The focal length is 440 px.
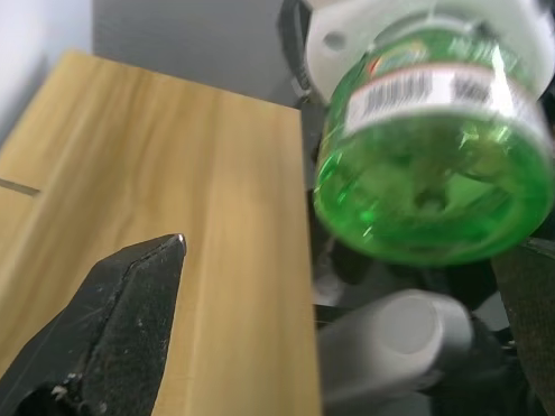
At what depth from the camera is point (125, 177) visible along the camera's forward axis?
0.421 metres

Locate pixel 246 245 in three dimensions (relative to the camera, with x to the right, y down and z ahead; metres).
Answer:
(-0.030, 0.035, 0.419)

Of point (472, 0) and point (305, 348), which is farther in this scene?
point (305, 348)

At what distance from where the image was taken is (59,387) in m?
0.056

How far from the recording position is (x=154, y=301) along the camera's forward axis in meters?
0.083

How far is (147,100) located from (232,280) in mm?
239

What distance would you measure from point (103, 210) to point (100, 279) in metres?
0.341

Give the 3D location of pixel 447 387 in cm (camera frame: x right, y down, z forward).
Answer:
(15.0, 15.9, 38.2)

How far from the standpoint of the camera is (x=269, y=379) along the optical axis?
1.144 ft

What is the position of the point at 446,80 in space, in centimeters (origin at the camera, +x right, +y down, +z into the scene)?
(3.0, -2.2, 7.6)

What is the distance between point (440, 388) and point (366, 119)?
38.1cm

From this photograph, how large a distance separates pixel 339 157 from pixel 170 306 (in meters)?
0.046

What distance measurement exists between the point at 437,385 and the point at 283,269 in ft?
0.579

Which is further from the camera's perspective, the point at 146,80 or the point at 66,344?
the point at 146,80

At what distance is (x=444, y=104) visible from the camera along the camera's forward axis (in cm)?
7.3

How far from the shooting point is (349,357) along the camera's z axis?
432 millimetres

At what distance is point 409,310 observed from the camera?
16.23 inches

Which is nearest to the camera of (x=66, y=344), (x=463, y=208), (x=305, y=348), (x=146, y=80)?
(x=66, y=344)

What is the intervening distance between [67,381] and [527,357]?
80 mm

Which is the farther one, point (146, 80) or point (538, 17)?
point (146, 80)

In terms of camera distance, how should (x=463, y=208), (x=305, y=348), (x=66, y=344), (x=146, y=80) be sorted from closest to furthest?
(x=66, y=344) → (x=463, y=208) → (x=305, y=348) → (x=146, y=80)

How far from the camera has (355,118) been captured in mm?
83

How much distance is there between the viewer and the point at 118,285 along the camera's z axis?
0.072 metres
